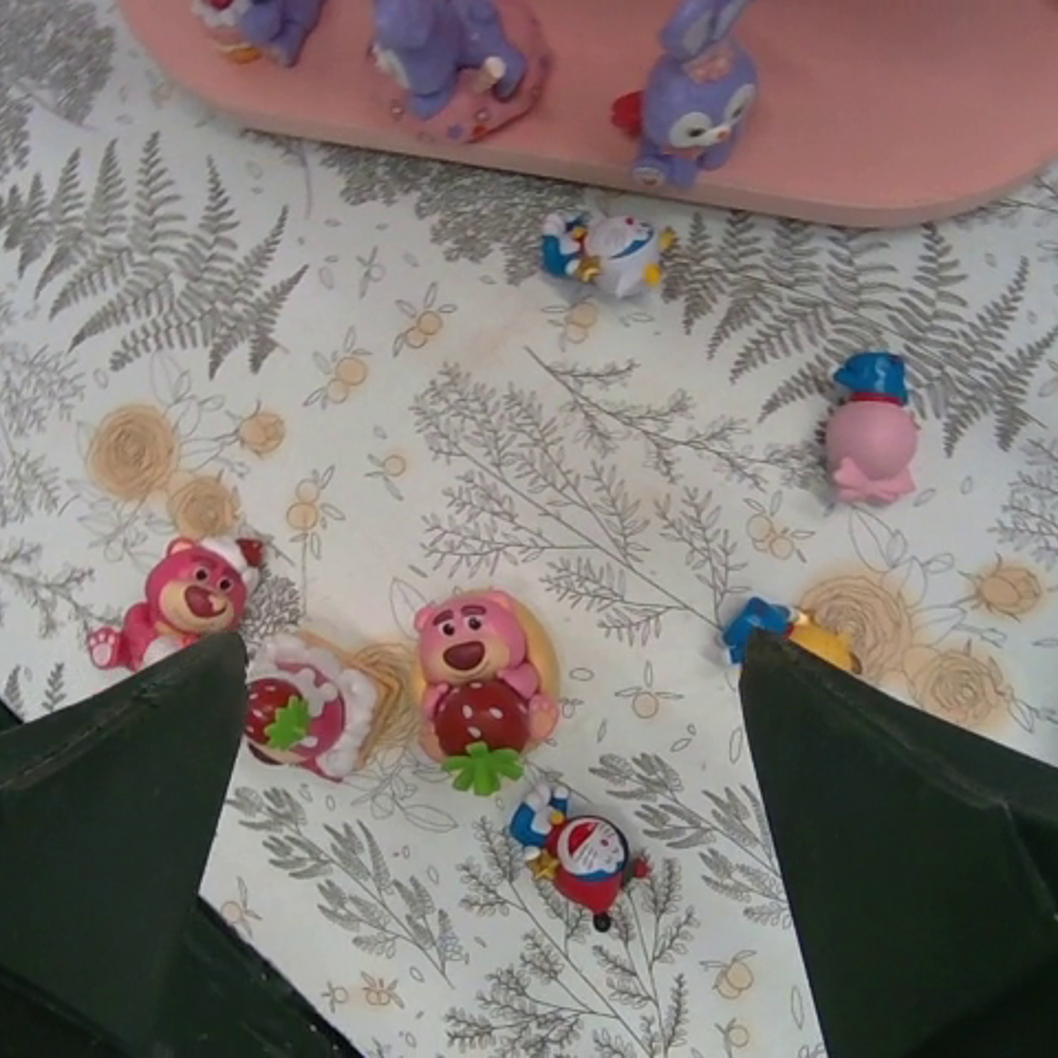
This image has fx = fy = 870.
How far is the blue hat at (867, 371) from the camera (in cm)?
28.5
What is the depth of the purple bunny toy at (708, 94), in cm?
26.4
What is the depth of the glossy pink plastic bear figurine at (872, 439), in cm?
29.8
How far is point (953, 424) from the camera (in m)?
0.310
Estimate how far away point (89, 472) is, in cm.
36.0
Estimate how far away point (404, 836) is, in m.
0.325
